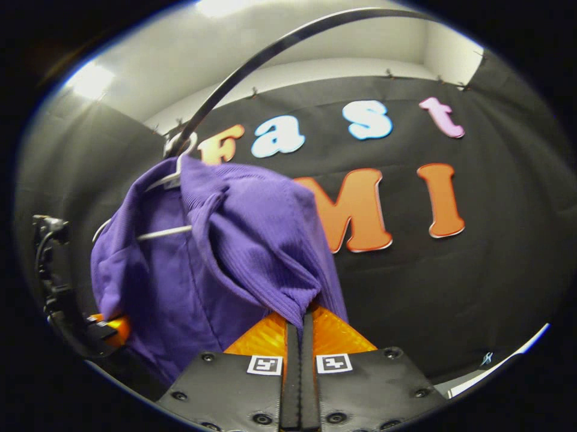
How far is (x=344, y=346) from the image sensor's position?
73mm

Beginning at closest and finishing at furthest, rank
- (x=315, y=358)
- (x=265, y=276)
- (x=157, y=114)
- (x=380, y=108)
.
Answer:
(x=315, y=358), (x=265, y=276), (x=380, y=108), (x=157, y=114)

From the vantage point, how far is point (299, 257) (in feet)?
0.422

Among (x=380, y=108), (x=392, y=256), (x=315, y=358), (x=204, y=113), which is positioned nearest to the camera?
(x=315, y=358)

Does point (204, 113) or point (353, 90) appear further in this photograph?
point (353, 90)

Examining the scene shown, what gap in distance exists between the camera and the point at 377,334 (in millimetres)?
546

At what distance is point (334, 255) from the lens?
660mm

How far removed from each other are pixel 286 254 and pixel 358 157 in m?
0.688

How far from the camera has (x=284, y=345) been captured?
0.254 feet

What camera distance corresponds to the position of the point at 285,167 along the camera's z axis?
77.0cm

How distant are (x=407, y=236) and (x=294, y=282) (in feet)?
2.063

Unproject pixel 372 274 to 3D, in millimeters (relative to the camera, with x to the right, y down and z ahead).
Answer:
(296, 235, 607)

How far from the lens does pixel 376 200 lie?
64.3cm

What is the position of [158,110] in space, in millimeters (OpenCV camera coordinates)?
(-1799, -1651, 1777)

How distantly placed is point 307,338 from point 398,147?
810mm

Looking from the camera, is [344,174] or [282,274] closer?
[282,274]

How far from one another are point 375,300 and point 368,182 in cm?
50.0

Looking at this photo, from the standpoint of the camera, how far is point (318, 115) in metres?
0.769

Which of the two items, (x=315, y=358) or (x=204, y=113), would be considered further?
(x=204, y=113)

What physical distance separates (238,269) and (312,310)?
0.194 feet

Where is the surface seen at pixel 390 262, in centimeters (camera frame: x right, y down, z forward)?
(36.2, 18.6, 59.4)

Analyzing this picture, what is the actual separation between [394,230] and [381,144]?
0.393 metres

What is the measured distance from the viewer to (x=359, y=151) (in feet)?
2.258
